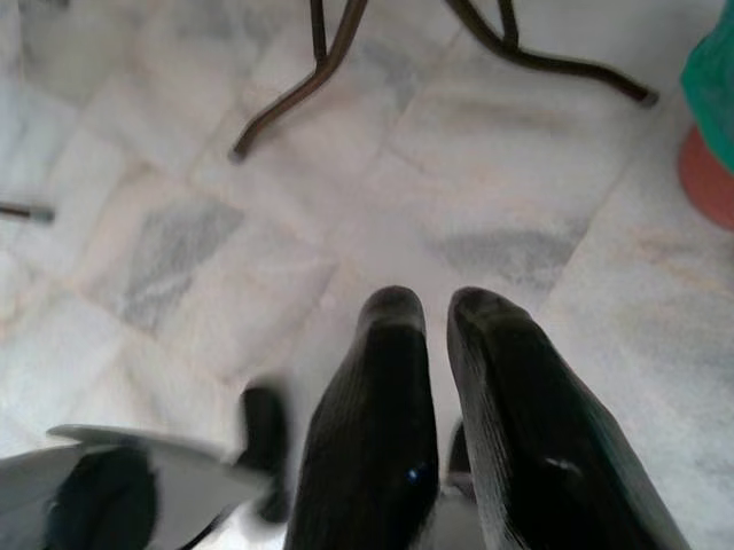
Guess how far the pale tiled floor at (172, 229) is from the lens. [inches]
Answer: 30.5 inches
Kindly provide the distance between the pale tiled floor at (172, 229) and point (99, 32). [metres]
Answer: 0.479 metres
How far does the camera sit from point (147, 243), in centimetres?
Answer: 77.9 centimetres
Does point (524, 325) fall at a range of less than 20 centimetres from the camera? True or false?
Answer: true
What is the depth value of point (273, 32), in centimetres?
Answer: 83.8 centimetres
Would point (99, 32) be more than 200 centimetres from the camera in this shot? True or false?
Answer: false
